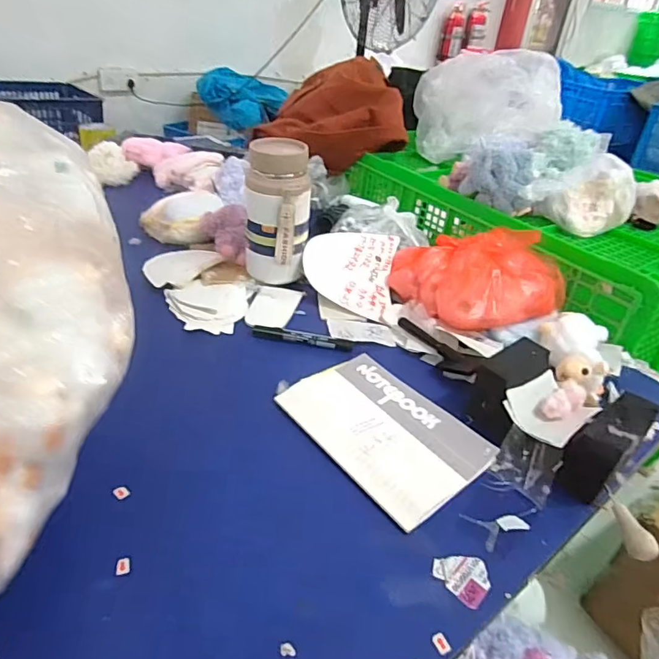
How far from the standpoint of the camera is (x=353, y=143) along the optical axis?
3.380 feet

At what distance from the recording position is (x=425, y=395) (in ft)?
1.942

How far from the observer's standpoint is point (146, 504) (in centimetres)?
43.2

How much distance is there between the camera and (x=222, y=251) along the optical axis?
2.530 feet

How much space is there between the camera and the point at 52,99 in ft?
5.892

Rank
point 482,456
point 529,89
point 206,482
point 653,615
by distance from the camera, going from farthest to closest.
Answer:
point 529,89
point 653,615
point 482,456
point 206,482

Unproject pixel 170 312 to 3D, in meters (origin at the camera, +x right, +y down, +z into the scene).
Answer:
(-0.219, -0.023, 0.659)

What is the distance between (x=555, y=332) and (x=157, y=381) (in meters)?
0.489

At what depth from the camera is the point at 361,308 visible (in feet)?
2.329

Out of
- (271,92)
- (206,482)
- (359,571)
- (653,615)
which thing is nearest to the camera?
(359,571)

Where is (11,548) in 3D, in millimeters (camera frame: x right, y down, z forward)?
(-191, 132, 291)

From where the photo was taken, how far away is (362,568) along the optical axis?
0.406m

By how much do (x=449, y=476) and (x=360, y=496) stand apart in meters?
0.094

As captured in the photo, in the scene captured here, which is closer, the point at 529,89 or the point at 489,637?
the point at 489,637

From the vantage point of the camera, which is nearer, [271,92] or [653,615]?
[653,615]

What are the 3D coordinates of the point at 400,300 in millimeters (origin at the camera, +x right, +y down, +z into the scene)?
(107, -45, 732)

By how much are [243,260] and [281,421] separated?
1.112ft

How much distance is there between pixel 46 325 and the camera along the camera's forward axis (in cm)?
34.7

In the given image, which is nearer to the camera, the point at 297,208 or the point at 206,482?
the point at 206,482

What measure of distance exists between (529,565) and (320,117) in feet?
3.210

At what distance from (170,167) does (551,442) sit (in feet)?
2.988

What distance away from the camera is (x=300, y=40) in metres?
2.454

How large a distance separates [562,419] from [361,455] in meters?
0.210
